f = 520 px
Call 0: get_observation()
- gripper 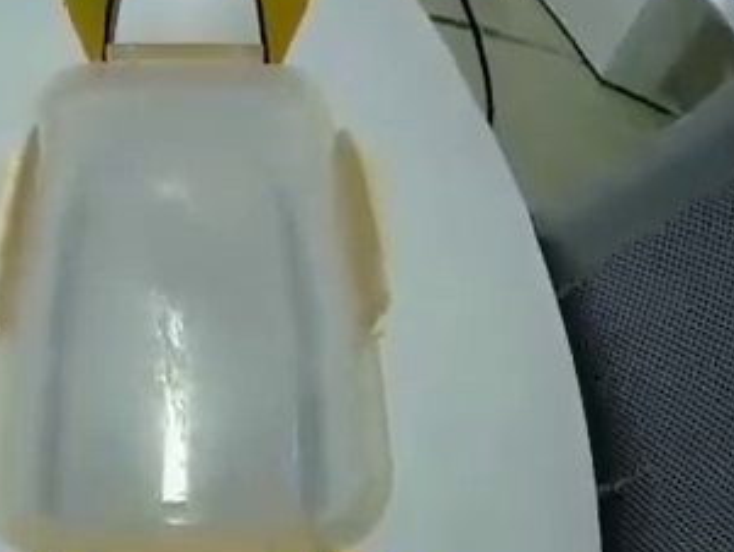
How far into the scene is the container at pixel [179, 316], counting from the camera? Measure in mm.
Approximately 172 mm
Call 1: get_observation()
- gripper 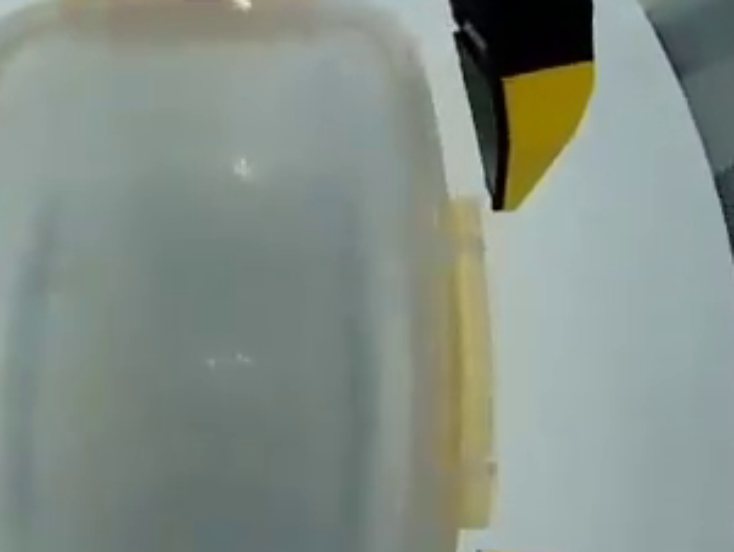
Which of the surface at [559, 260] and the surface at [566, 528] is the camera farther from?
The surface at [559, 260]
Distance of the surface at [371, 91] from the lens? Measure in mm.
Approximately 189 mm
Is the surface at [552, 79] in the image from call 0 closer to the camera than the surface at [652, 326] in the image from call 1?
Nope
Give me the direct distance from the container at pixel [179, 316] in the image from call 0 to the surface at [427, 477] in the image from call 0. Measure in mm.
Approximately 121 mm
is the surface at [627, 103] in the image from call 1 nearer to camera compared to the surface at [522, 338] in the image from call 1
Nope
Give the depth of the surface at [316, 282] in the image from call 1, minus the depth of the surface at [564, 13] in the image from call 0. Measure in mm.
-2274 mm
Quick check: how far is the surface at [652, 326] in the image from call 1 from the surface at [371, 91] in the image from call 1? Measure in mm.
Approximately 148 mm
